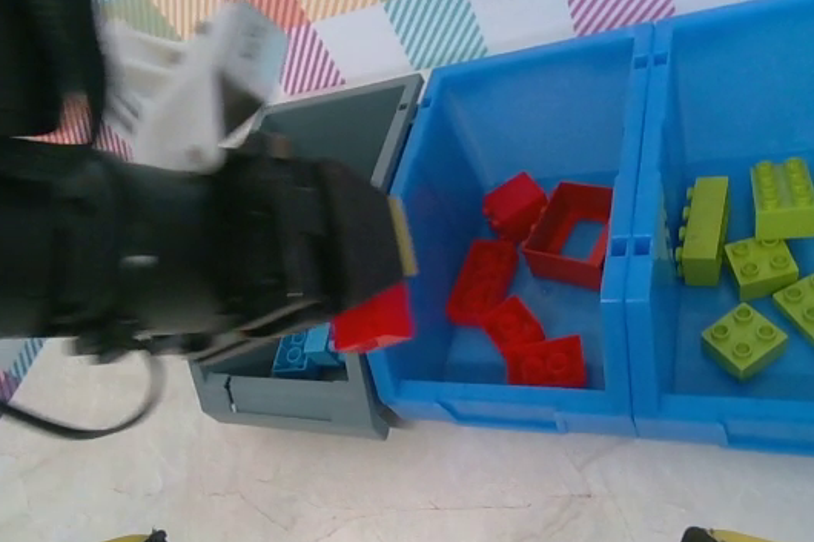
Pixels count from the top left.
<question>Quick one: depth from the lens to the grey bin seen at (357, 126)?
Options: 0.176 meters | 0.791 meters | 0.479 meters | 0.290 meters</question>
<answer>0.479 meters</answer>
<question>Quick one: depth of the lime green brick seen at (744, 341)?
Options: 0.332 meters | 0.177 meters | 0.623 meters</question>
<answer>0.332 meters</answer>
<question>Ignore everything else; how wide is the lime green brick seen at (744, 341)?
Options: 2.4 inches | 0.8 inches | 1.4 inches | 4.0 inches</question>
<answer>1.4 inches</answer>
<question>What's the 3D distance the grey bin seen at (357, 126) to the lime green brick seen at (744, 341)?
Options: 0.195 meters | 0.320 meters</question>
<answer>0.320 meters</answer>
